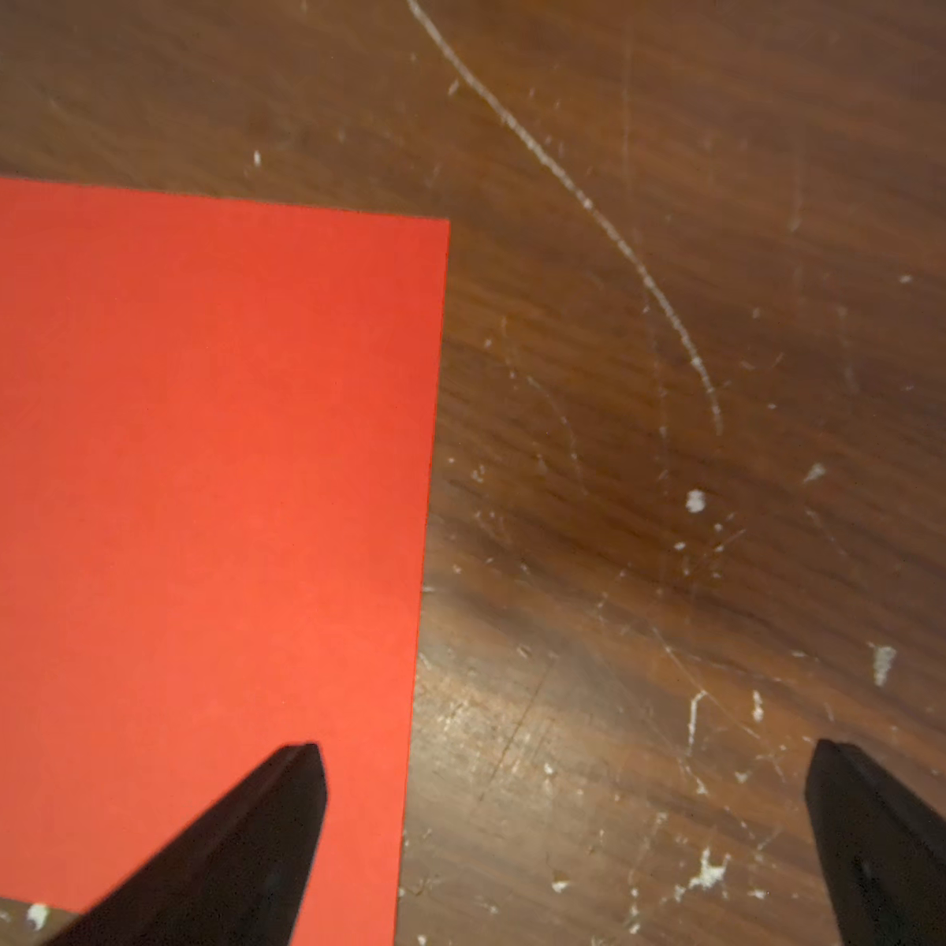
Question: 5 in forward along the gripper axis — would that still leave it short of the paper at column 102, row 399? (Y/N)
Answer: N

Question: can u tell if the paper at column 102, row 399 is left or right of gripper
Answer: left

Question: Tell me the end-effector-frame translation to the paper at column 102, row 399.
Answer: left: 4.7 in; up: 1.6 in; forward: 2.8 in

